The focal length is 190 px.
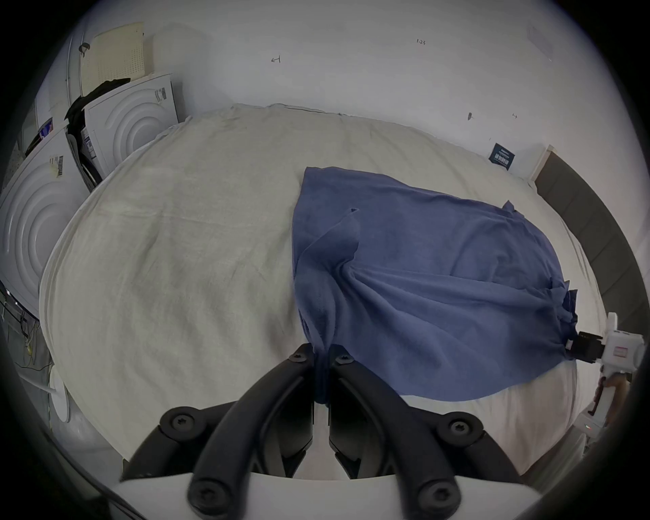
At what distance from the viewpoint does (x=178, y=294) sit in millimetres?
164

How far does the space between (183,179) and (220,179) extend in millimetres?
90

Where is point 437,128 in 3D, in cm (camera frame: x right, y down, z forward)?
(56.6, -66.9, 71.5)

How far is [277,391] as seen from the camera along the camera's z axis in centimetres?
6.1

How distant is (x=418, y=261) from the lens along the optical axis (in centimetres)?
21.1

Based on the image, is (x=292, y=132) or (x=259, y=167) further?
(x=292, y=132)

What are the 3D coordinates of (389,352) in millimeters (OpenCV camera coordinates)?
(57, 80, 151)

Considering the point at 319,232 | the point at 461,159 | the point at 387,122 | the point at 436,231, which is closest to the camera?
the point at 319,232

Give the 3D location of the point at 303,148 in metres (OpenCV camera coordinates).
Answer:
(-0.047, -0.242, 0.368)

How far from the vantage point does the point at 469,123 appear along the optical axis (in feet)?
2.068

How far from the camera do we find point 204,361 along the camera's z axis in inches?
5.25

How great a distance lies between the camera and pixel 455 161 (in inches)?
18.91

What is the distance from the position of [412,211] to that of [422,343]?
18.7 centimetres

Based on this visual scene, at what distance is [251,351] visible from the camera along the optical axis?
0.146 metres

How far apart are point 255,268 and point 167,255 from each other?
4.93 inches

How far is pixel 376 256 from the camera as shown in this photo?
210 millimetres

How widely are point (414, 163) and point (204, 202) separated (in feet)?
1.468

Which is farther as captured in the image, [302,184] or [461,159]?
[461,159]

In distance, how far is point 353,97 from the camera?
2.258 ft

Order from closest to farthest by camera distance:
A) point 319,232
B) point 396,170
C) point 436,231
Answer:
1. point 319,232
2. point 436,231
3. point 396,170

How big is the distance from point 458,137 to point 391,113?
1.253 ft

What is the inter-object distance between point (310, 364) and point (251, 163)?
13.94 inches

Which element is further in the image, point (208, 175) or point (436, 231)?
point (208, 175)
